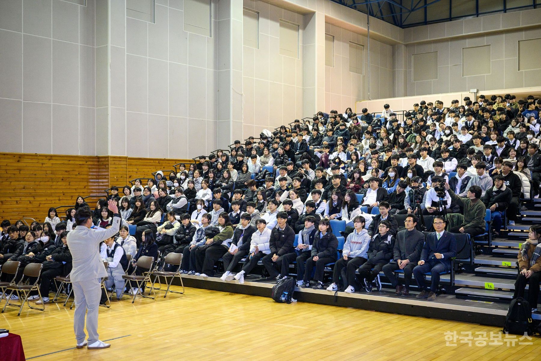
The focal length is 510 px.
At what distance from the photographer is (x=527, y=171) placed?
972cm

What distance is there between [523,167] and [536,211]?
932 millimetres

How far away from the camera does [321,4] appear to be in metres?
21.1

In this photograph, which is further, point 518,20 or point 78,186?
point 518,20

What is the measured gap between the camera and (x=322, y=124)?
1742cm

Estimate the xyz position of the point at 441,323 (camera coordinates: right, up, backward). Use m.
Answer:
(2.29, -1.91, -6.79)

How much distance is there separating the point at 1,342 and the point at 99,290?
198 cm

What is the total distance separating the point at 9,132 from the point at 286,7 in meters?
11.8

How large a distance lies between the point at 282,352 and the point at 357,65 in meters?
19.9

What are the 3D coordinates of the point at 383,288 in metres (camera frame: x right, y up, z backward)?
(1.84, -1.76, -8.24)

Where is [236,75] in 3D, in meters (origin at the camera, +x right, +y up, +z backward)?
(-1.24, 3.77, -18.28)

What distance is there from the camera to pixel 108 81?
49.0 feet

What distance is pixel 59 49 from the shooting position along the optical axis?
1448 centimetres

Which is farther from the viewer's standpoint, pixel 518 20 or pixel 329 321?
pixel 518 20

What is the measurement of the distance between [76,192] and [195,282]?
6.57 metres

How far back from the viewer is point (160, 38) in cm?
1672

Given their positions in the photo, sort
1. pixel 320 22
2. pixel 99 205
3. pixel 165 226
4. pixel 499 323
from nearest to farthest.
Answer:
pixel 499 323
pixel 165 226
pixel 99 205
pixel 320 22

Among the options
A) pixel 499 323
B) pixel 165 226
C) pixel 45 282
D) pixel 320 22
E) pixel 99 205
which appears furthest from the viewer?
pixel 320 22

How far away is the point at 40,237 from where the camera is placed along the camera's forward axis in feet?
32.6

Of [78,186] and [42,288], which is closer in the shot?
[42,288]

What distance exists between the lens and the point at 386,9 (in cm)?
2422

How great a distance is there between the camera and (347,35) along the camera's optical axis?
76.1ft

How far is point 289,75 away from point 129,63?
7.29 meters
